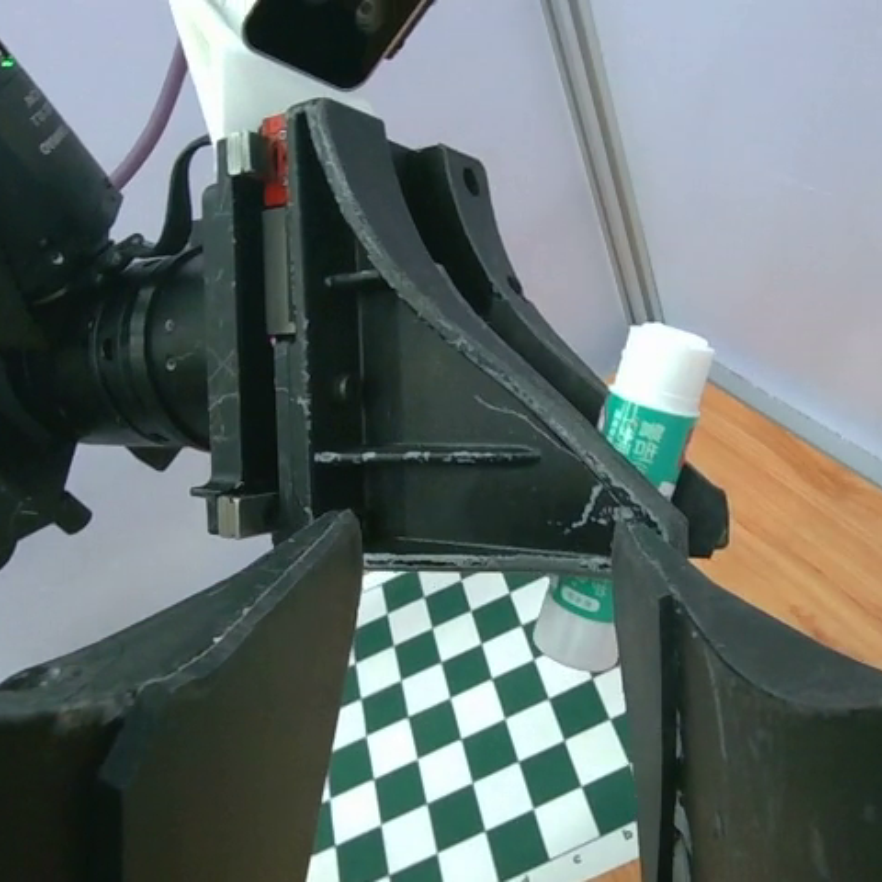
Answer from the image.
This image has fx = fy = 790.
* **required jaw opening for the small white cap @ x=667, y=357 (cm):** 1.8
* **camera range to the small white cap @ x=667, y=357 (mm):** 157
